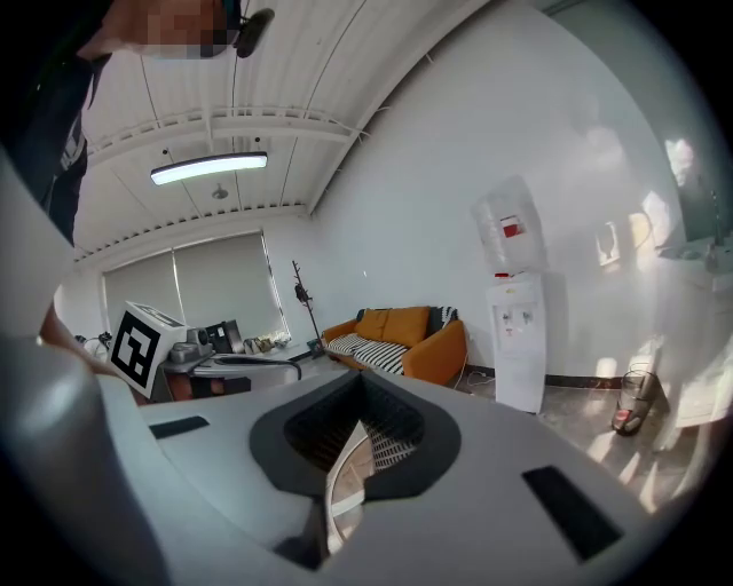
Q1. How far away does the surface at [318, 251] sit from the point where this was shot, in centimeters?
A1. I'd estimate 335.8 cm.

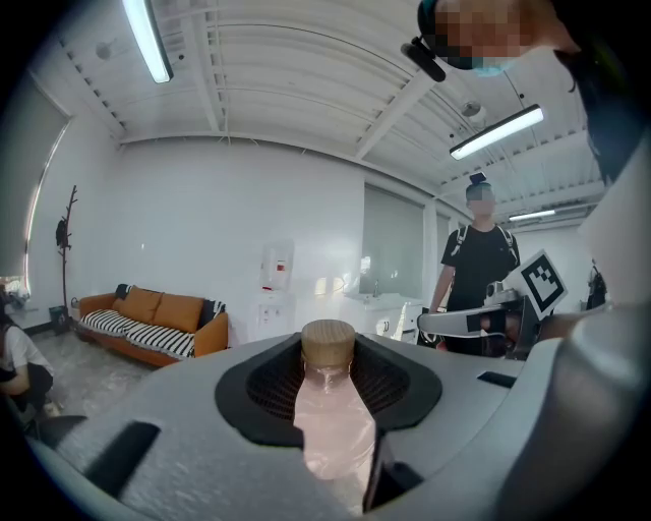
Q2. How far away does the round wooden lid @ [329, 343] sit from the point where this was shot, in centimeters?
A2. I'd estimate 8.8 cm.

